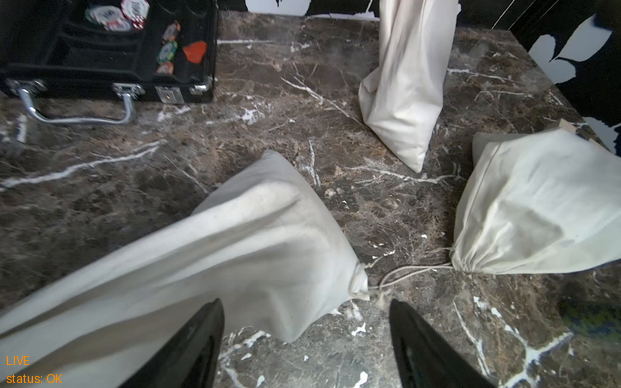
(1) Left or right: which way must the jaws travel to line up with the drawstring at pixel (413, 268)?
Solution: right
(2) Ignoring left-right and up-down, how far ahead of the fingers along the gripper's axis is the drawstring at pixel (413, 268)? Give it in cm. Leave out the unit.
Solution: 13.8
